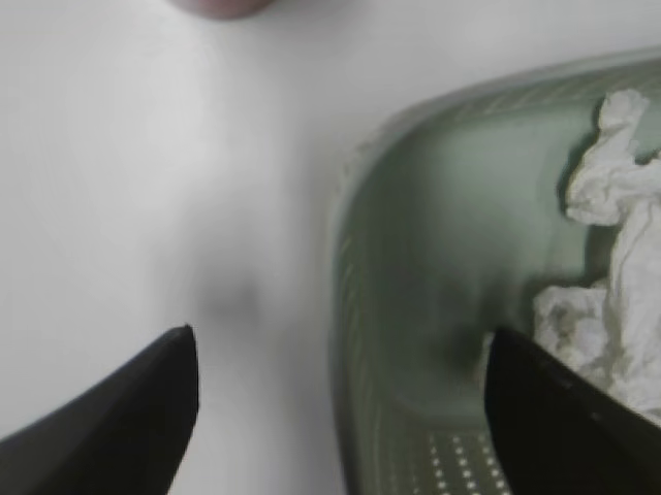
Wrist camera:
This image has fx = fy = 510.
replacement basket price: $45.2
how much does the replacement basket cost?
$45.2
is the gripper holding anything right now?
no, nothing that i can see
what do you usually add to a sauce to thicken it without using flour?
cornstarch mixed with cold water
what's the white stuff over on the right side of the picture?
it looks like crumpled white paper or tissue.
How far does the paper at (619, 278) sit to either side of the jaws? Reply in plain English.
Seen from the wrist camera, the paper at (619, 278) is offset from the fingertips by 3.8 inches right.
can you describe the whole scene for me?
a grey-green bin or basket with small holes in its side sits on a pale surface, with crumpled white paper or tissue inside it. two dark gripper fingers show at the bottom, and part of a blurry reddish object is at the top edge.
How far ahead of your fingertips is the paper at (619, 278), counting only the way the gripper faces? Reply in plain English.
The gripper's remaining advance to be level with the paper at (619, 278) is 2.4 inches.
